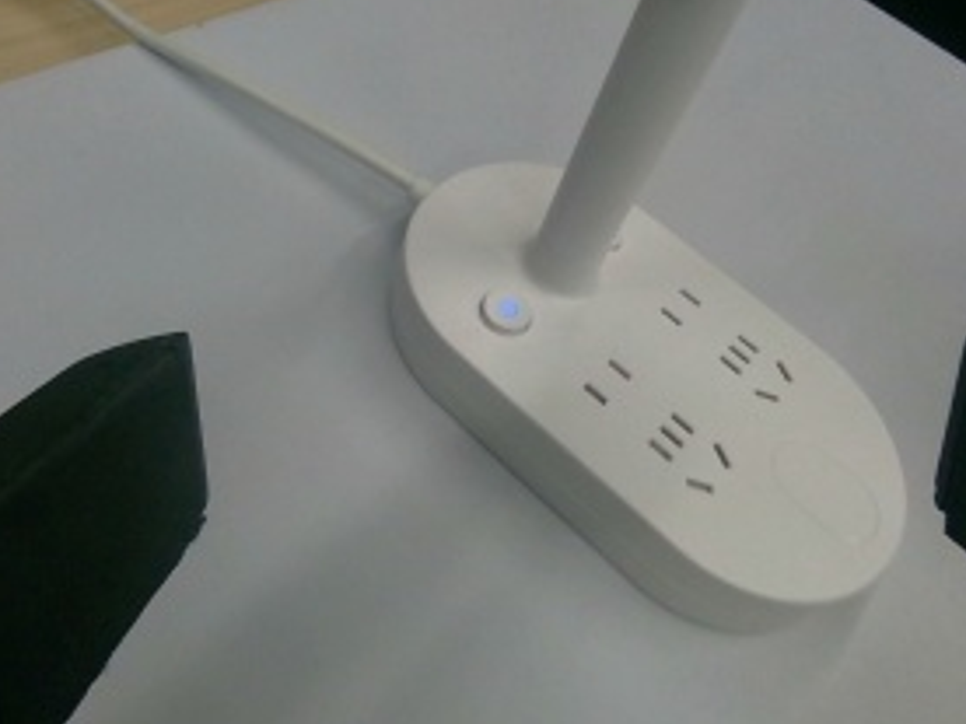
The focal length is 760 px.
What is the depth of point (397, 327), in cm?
24.5
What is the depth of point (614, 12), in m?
0.413
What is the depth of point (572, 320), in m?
0.236
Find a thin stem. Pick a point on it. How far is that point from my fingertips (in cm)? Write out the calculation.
Where the fingertips would meet: pixel (565, 358), depth ≈ 11.4 cm
Thin stem: pixel (635, 85), depth ≈ 18.3 cm
Ahead = object depth − fingertip depth = 18.3 − 11.4 = 6.9 cm
Right of the fingertips ≈ 2.3 cm
Down from the fingertips ≈ -6.1 cm
Distance = √(ahead² + right² + down²) = √(6.9² + 2.3² + (-6.1)²) = 9.5 cm
